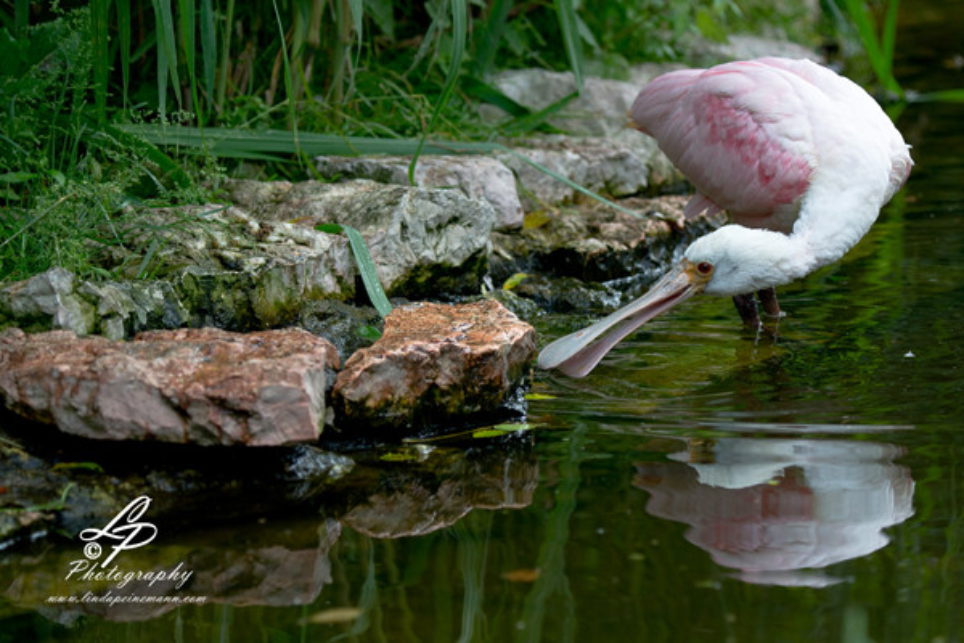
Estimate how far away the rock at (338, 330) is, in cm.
898.4
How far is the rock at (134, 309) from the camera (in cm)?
820.3
